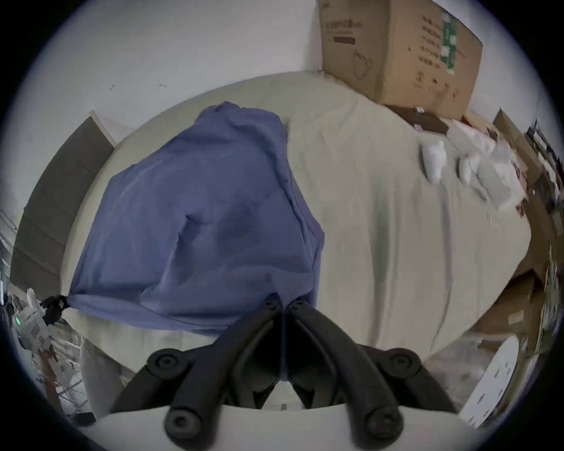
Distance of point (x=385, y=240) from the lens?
The depth is 18.1 cm.

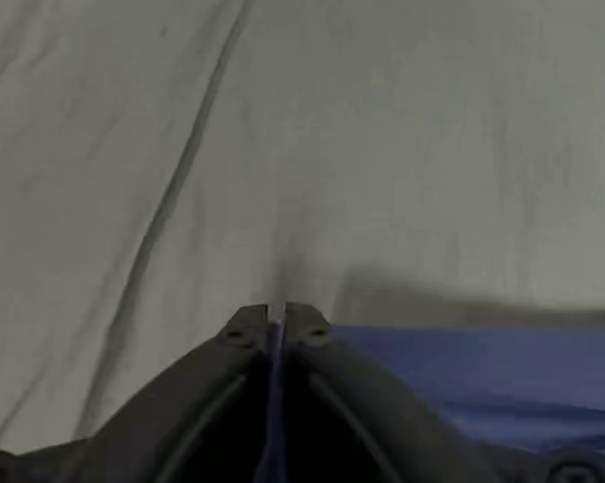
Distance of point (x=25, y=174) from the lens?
The depth is 15.9 cm.

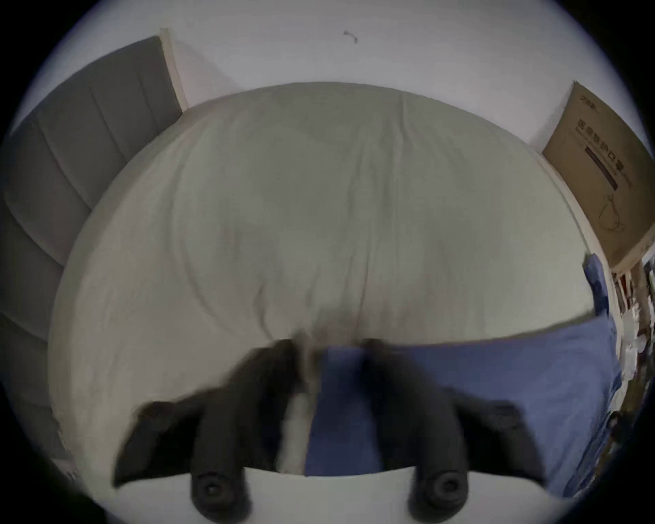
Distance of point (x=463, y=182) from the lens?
The depth is 19.4 cm.

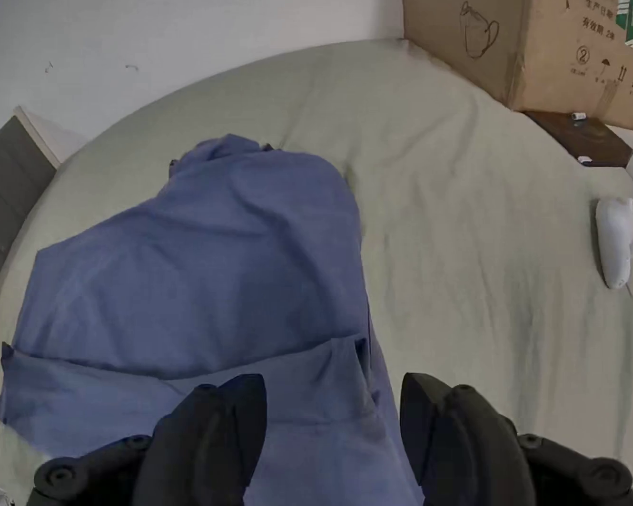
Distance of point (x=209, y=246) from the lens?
The depth is 24.4 cm.

